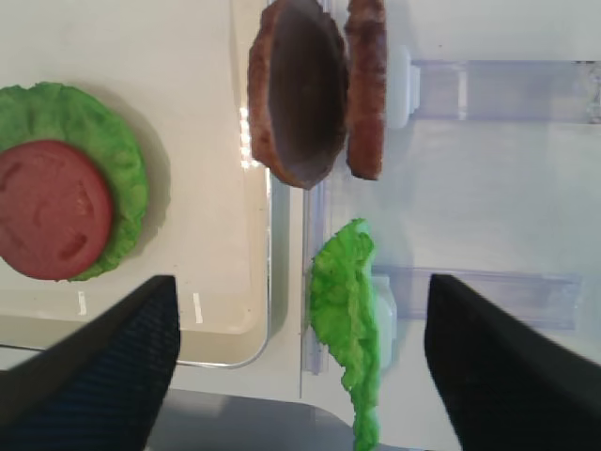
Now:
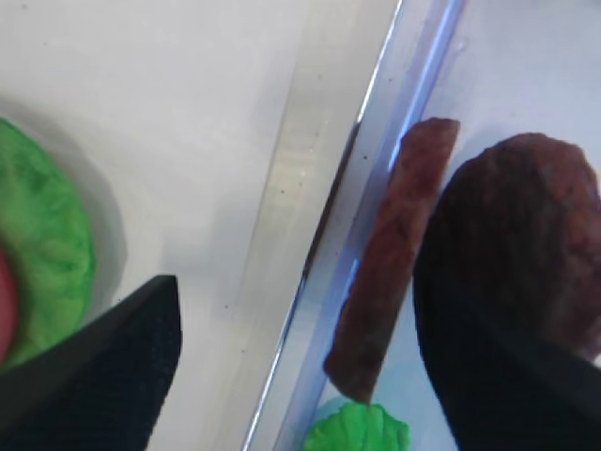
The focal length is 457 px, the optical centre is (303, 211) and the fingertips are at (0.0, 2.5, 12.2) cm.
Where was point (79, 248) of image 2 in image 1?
[131, 152]
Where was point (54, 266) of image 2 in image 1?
[123, 167]
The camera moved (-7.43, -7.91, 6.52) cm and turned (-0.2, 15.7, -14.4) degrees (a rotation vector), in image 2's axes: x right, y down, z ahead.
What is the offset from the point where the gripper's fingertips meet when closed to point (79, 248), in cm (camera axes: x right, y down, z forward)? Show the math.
In image 1: (131, 152)
Lens distortion: small
Corrected for the turn = (131, 152) rotated by (0.2, -15.7, 14.4) degrees = (-6, 77)
Parallax in y = 77 - 248 = -171 px
Pixels from centre = 77 - 211 = -134 px
Depth = (focal length * move down - pixels from centre * move ahead) / parallax = (457 * (-7.91) - (-134) * 6.52) / (-171) = (-3614.87 - (-873.68)) / (-171) = -2741.19 / (-171) = 16.0 cm
Right of the camera = (x - centre x) * depth / focal length = (79 - 303) * 16.0 / 457 = -7.8 cm
Down from the camera = (y - centre y) * depth / focal length = (248 - 211) * 16.0 / 457 = 1.3 cm
Offset = (right, down, depth) - fingertips = (-7.8, 1.3, 16.0) - (0.0, 2.5, 12.2) = (-7.8, -1.2, 3.8) cm
Is that point where the fingertips would close? no
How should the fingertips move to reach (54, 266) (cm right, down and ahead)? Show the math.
In image 1: (123, 167)
Lens distortion: small
Corrected for the turn = (123, 167) rotated by (0.2, -15.7, 14.4) degrees = (-21, 90)
Parallax in y = 90 - 266 = -176 px
Pixels from centre = 90 - 211 = -121 px
Depth = (focal length * move down - pixels from centre * move ahead) / parallax = (457 * (-7.91) - (-121) * 6.52) / (-176) = (-3614.87 - (-788.92)) / (-176) = -2825.95 / (-176) = 16.1 cm
Right of the camera = (x - centre x) * depth / focal length = (54 - 303) * 16.1 / 457 = -8.8 cm
Down from the camera = (y - centre y) * depth / focal length = (266 - 211) * 16.1 / 457 = 1.9 cm
Offset = (right, down, depth) - fingertips = (-8.8, 1.9, 16.1) - (0.0, 2.5, 12.2) = (-8.8, -0.6, 3.9) cm
Is that point where the fingertips would close? no
